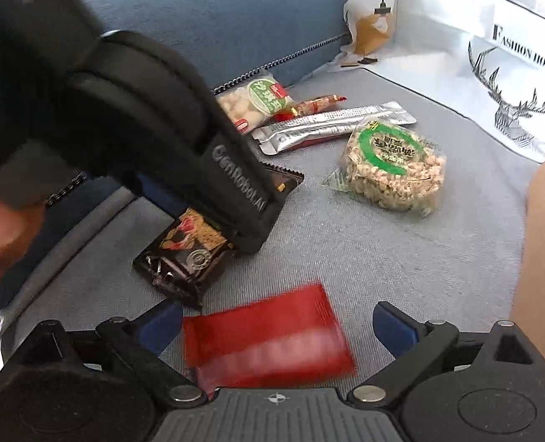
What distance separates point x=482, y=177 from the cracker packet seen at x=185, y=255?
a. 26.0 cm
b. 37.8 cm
a
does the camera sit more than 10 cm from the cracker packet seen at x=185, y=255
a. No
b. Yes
b
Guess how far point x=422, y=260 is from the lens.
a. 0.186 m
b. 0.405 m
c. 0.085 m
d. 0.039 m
a
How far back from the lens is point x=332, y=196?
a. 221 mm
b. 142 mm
a
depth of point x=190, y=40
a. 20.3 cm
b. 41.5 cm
a
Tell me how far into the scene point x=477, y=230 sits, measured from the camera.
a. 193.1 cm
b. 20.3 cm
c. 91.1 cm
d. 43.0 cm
b
